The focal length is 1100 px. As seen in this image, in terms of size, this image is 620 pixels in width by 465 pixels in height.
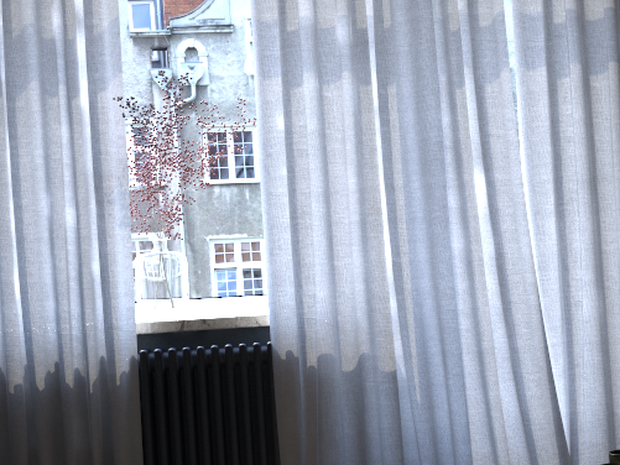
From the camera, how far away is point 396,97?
369 cm

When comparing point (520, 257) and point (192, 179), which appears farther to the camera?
point (192, 179)

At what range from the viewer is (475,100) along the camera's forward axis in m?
3.69

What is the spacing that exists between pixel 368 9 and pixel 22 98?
116 centimetres

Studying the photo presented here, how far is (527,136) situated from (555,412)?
3.10 ft

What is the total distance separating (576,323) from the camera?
364 centimetres

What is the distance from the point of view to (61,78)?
3691 mm

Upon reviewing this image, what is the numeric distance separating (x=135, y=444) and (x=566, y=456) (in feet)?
4.70

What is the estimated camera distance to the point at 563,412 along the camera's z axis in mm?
3663

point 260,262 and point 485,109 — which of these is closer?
point 485,109

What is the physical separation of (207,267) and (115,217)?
1.67 ft

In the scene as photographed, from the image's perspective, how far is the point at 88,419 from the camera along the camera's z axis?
11.8ft

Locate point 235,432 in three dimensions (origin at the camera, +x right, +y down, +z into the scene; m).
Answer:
(-0.25, 0.66, 3.64)

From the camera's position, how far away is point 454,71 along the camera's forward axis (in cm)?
367

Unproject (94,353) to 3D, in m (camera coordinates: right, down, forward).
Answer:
(-0.69, 0.39, 3.59)

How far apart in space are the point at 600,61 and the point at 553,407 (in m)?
1.20

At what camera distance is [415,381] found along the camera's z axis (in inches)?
141

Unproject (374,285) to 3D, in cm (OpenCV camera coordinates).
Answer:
(21, 17, 363)

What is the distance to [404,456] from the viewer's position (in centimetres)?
362

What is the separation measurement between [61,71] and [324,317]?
1169 mm

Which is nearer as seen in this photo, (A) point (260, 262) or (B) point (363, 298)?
(B) point (363, 298)
